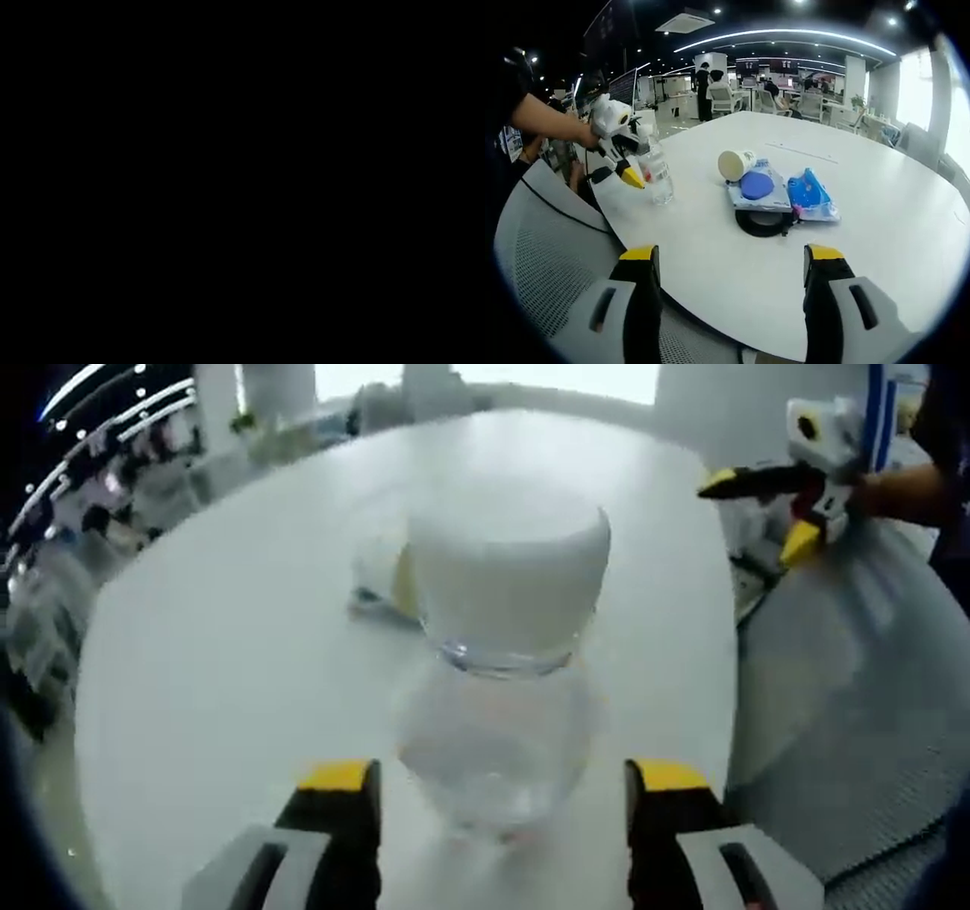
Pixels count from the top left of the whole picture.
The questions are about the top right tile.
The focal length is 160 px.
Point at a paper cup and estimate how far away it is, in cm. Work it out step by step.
Location: (735, 164)
Opposite edges: (737, 151), (737, 180)
Apparent size = 180 - 151 = 29 px
True size ≈ 6.6 cm
Depth = focal length * true size / apparent size = 160 * 6.6 / 29 = 36.4 cm
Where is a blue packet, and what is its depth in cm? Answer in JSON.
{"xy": [809, 195], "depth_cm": 30.3}
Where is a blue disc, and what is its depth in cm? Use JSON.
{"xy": [756, 186], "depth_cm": 34.2}
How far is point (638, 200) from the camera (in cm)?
34.6
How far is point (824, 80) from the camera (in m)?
4.061
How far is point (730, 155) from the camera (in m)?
0.352
